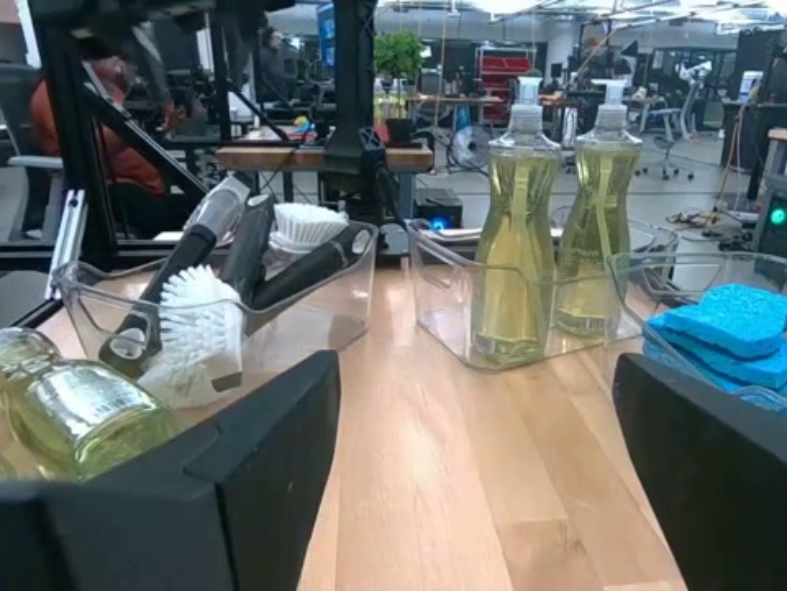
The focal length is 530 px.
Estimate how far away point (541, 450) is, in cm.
39.9
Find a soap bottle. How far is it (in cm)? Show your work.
Position in the image: (595, 237)
Opposite edges: (581, 335), (617, 81)
Size in the image = √((617 - 581)² + (335 - 81)²) = 257 px
True size ≈ 25.1 cm
Depth = focal length · true size / size in the image = 530 · 25.1 / 257 = 51.8 cm
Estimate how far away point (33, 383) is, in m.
0.337
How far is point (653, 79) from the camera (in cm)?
421.1
